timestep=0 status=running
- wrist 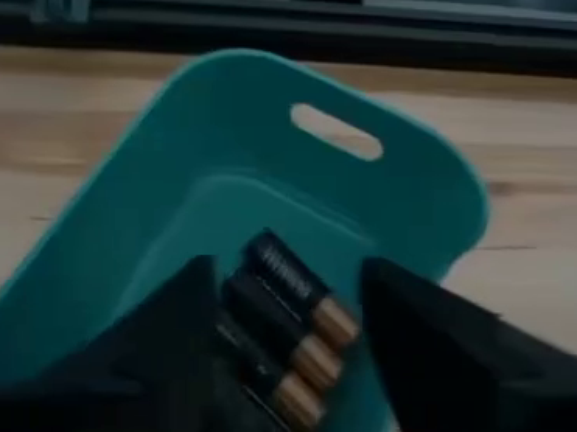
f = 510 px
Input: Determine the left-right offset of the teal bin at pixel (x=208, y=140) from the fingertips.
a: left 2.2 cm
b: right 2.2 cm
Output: a
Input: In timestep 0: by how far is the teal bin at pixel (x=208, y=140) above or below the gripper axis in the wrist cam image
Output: up 0.9 cm
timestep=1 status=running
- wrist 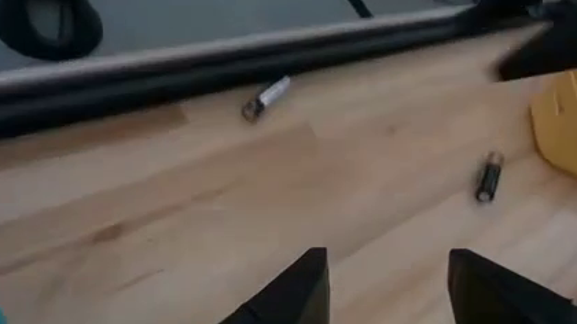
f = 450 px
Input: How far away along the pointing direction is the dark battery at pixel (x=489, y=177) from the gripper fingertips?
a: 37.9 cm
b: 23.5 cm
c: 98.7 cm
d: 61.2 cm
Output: b
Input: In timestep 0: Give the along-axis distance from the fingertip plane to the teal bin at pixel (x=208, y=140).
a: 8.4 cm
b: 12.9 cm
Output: a
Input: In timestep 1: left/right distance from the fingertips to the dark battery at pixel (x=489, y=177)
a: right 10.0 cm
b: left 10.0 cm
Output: a
